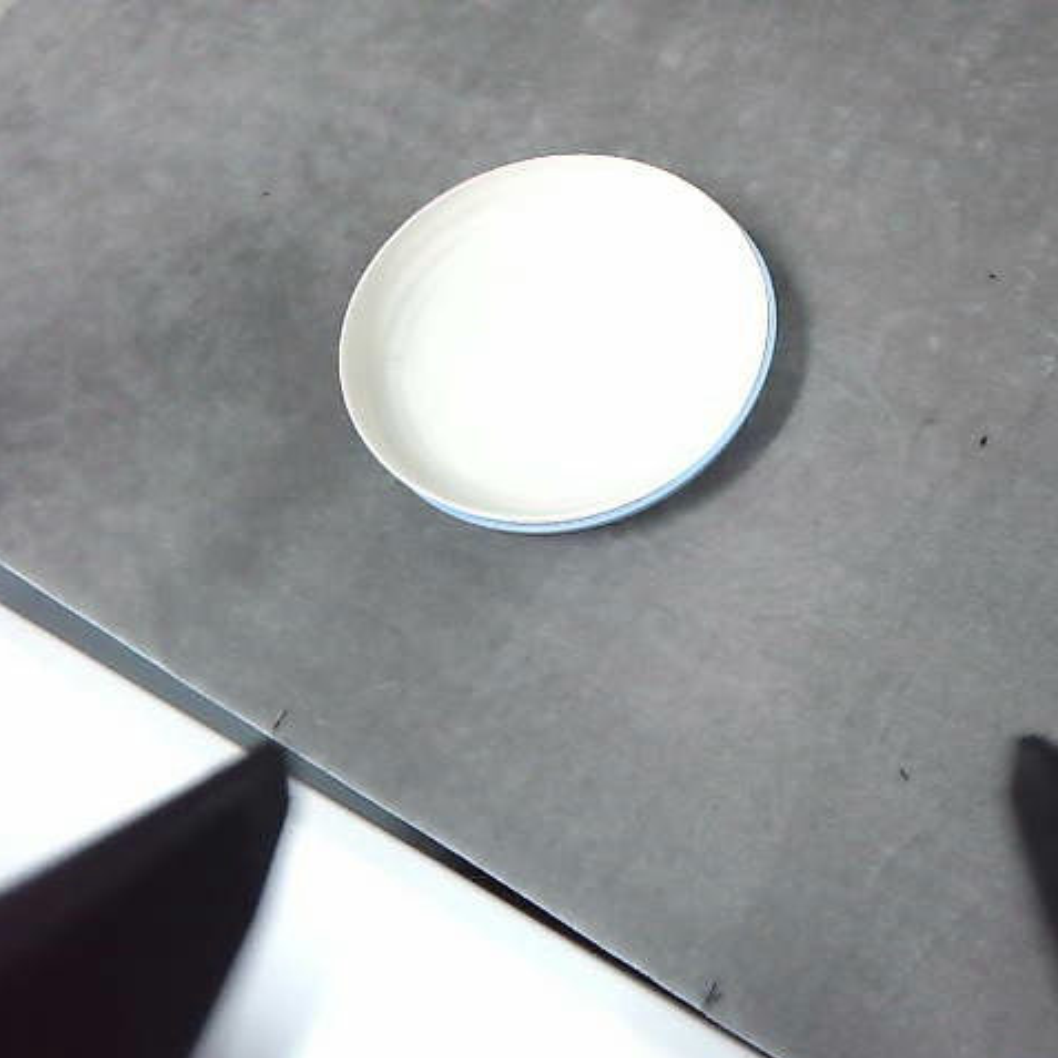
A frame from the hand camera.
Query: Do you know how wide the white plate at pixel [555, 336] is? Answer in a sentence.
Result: I'd estimate 19.7cm.
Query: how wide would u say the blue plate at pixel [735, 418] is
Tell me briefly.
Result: Something like 19.8cm.
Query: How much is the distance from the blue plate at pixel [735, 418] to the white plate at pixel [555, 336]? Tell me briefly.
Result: Looks like 10.6cm.
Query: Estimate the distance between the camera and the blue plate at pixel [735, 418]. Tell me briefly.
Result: Estimated at 44.1cm.
